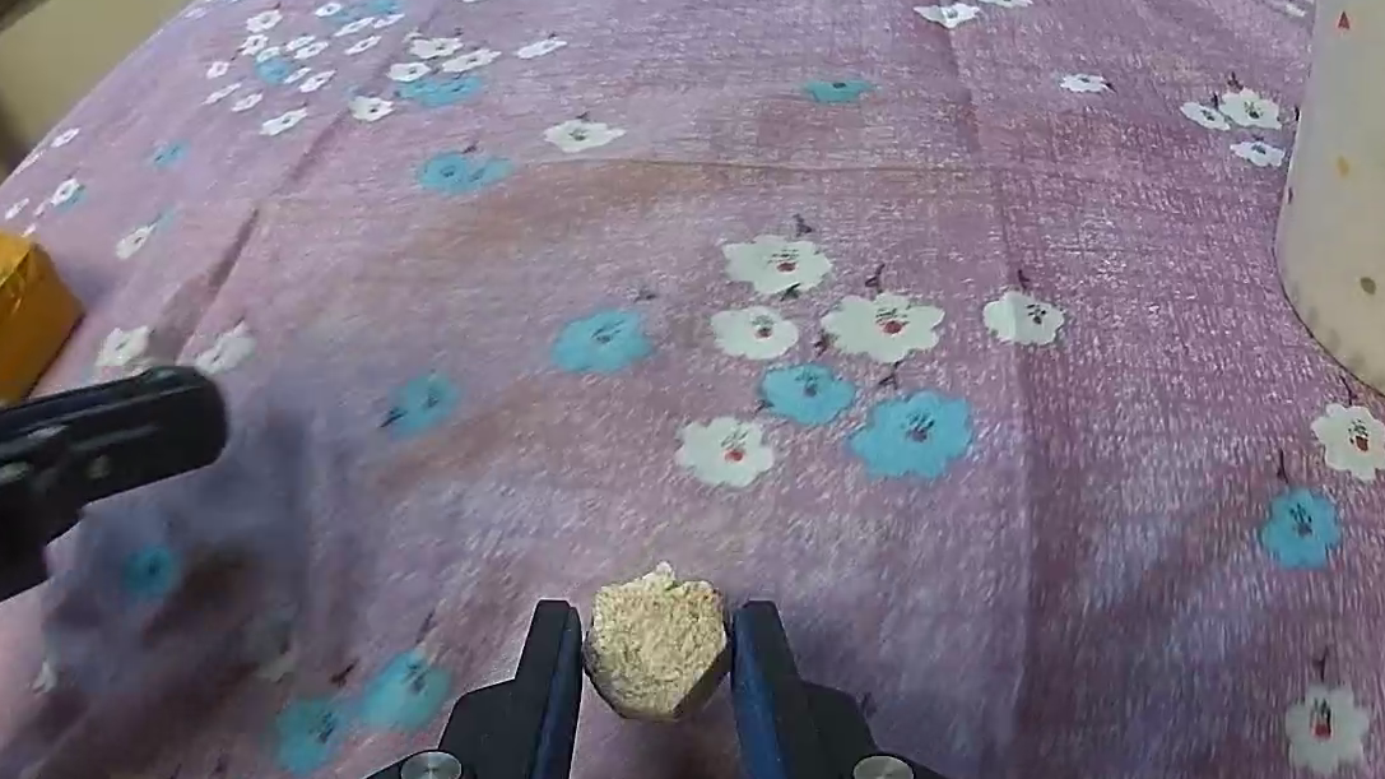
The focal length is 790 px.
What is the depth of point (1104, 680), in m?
0.117
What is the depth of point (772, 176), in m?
0.218
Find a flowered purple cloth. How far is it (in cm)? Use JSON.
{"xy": [832, 263], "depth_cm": 19.3}
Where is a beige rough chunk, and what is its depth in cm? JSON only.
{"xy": [655, 649], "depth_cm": 11.1}
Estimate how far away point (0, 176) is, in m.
1.416
